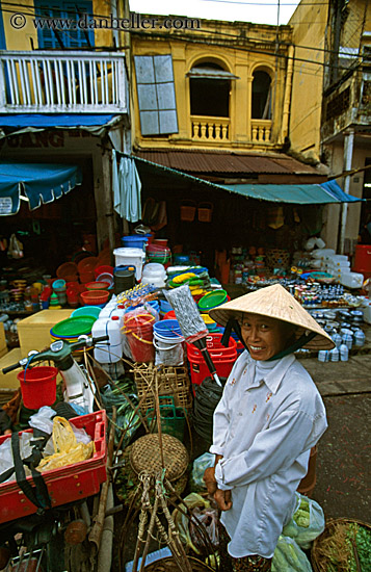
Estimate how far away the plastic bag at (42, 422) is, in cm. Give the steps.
Edges: (48, 406), (39, 430)
Physical size ≈ 17.6 cm
Size in pixels = √((48 - 39)² + (430 - 406)²) = 26 px
Focal length ≈ 280 px
Depth = focal length · physical size / size in pixels = 280 · 17.6 / 26 = 189.5 cm
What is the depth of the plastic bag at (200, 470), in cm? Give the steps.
Edges: (211, 453), (197, 490)
Physical size ≈ 36.1 cm
Size in pixels = √((211 - 197)² + (490 - 453)²) = 40 px
Depth = focal length · physical size / size in pixels = 280 · 36.1 / 40 = 252.7 cm
